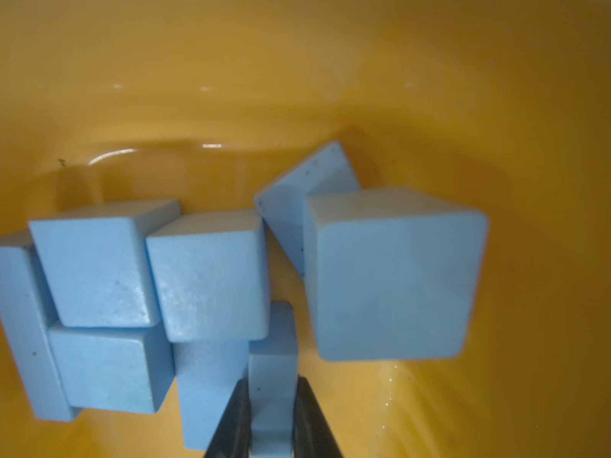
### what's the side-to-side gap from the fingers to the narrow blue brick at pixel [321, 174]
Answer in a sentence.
The lateral offset of the narrow blue brick at pixel [321, 174] from the gripper fingertips is 0.5 inches right.

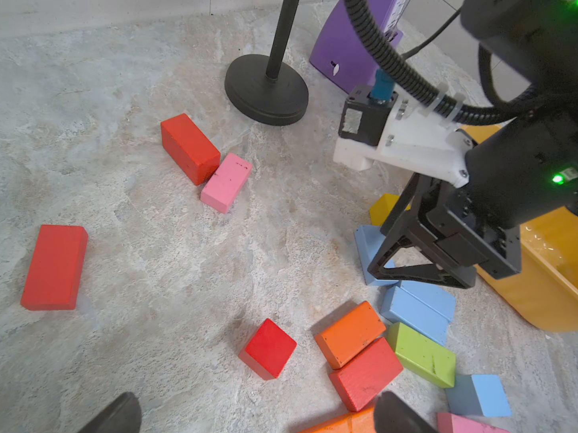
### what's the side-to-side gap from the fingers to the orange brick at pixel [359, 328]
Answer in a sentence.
The lateral offset of the orange brick at pixel [359, 328] from the gripper fingertips is 3.3 inches right.

